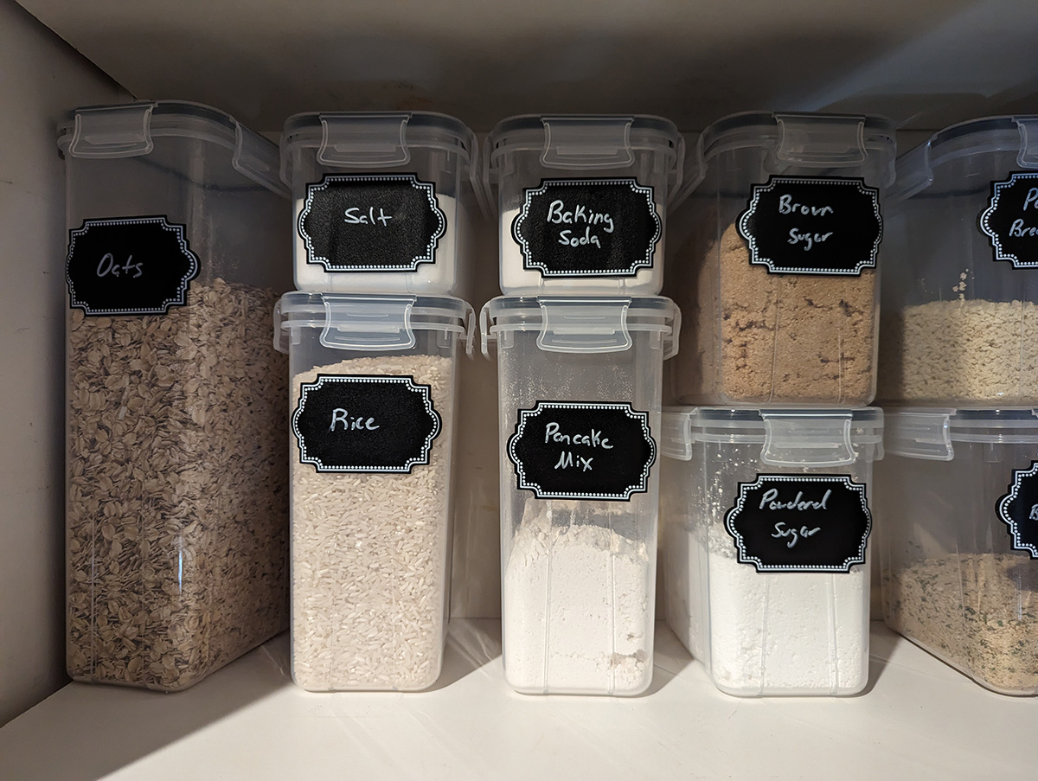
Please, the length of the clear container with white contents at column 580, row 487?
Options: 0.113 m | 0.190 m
0.190 m

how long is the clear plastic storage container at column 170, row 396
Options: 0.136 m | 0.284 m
0.284 m

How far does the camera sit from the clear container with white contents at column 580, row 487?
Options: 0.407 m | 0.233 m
0.407 m

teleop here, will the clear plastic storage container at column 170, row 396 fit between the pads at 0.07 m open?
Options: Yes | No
No

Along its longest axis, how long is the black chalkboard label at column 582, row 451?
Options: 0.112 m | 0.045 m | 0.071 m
0.071 m

